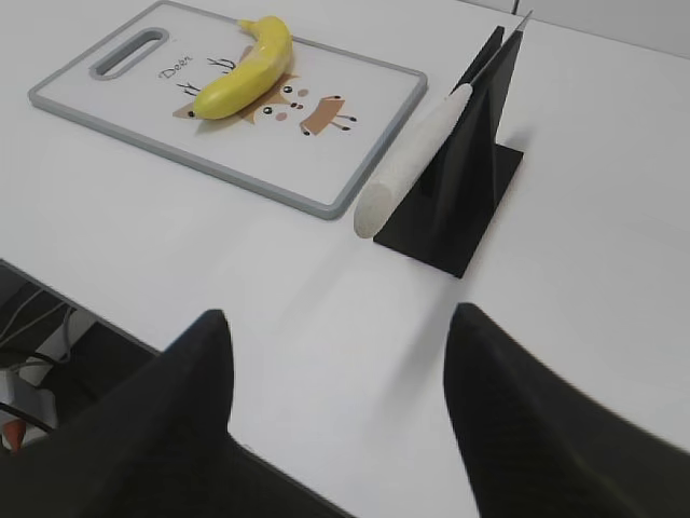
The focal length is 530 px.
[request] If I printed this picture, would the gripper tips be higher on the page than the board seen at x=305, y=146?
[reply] No
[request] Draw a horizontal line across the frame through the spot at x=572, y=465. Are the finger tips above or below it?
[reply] Above
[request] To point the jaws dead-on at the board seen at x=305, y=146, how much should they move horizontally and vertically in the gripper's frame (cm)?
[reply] Left: 3 centimetres and down: 5 centimetres
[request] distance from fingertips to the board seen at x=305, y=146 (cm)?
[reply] 39 centimetres
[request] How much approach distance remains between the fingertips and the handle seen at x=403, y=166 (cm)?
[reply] 16 centimetres
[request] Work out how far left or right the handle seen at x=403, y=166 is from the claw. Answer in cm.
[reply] Right: 3 centimetres
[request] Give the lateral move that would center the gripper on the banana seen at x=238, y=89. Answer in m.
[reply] Left: 0.09 metres
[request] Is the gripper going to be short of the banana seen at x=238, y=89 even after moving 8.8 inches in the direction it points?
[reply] Yes
